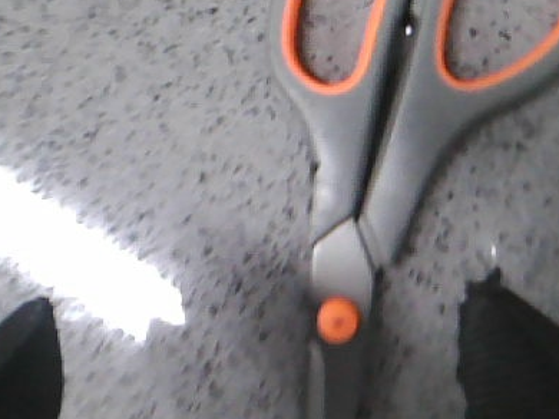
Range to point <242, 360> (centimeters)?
18.3

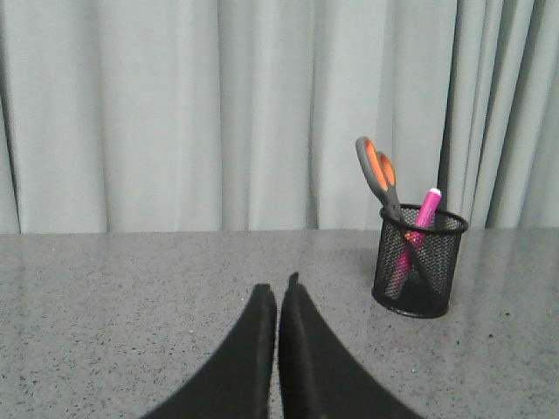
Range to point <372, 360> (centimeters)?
36.8

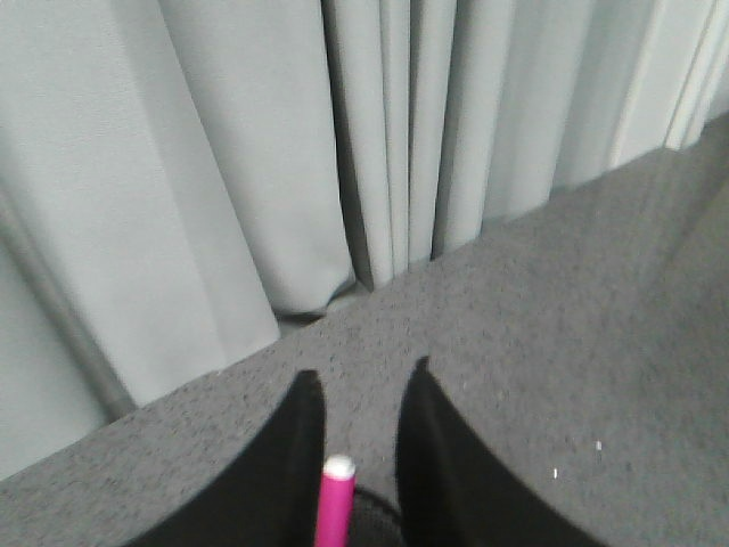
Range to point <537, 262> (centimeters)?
56.2

